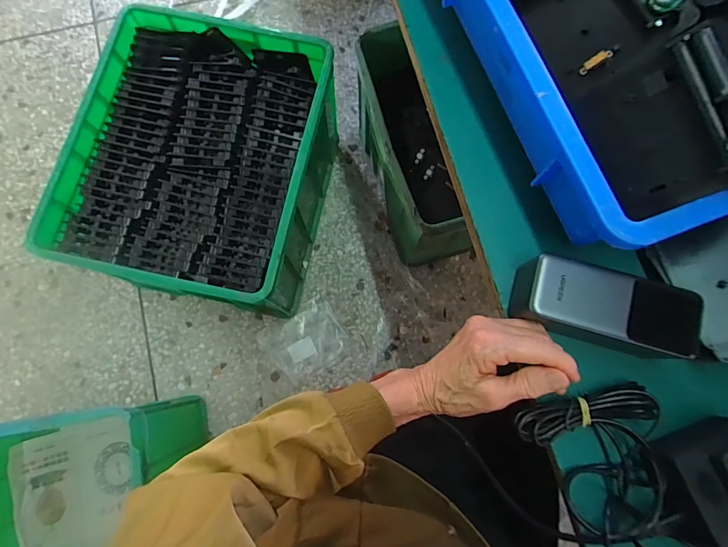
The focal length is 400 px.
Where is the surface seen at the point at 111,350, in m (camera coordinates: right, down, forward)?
(-0.699, 0.212, 1.098)

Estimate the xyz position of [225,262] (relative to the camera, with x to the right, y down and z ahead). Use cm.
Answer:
(-28.3, -2.3, 81.4)

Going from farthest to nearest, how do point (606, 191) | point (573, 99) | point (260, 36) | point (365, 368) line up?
point (365, 368) > point (260, 36) > point (573, 99) > point (606, 191)

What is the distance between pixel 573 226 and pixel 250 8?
147.5cm

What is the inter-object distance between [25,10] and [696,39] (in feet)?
6.378

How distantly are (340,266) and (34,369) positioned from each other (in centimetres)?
89.2

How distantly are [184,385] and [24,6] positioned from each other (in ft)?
4.764

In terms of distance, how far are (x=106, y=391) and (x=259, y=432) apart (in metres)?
1.000

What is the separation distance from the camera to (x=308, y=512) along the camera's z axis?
0.418m

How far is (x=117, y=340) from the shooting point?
110.7 centimetres

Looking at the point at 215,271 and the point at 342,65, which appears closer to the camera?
the point at 215,271

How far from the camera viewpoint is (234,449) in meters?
0.305

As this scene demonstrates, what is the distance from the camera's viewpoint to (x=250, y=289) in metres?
0.798

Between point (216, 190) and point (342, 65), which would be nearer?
point (216, 190)

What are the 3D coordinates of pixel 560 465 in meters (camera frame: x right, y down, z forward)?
(0.161, 0.157, 0.325)

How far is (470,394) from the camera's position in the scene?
0.982 feet

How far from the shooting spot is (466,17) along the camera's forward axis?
38.4 centimetres

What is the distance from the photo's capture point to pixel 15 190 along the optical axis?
120.6 cm

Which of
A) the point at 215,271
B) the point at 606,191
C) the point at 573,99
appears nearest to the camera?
the point at 606,191

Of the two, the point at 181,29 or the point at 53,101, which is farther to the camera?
the point at 53,101

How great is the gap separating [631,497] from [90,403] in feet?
4.006

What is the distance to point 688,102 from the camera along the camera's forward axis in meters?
0.280

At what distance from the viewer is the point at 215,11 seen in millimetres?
1368
